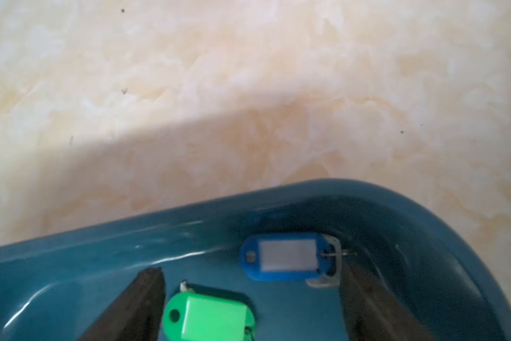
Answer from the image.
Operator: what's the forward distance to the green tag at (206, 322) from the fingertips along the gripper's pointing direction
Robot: ~0.018 meters
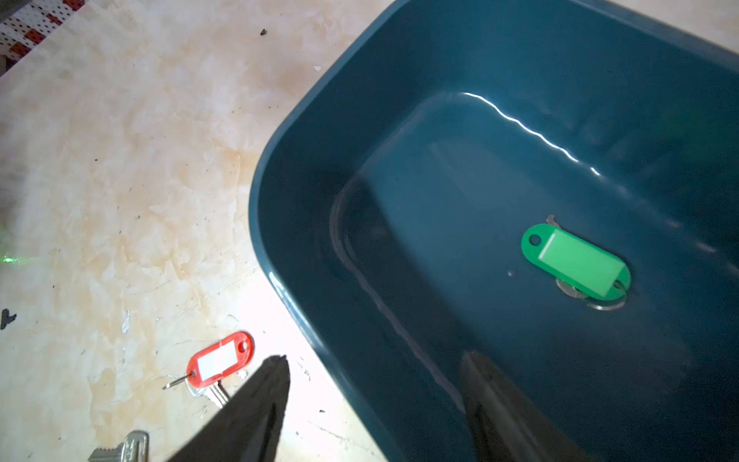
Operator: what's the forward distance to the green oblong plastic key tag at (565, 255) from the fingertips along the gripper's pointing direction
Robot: ~0.051 meters
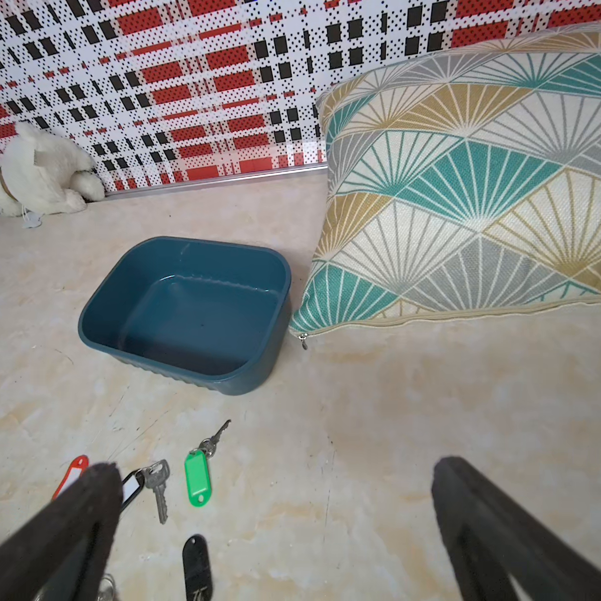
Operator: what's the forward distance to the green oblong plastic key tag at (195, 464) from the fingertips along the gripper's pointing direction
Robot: ~0.168 meters
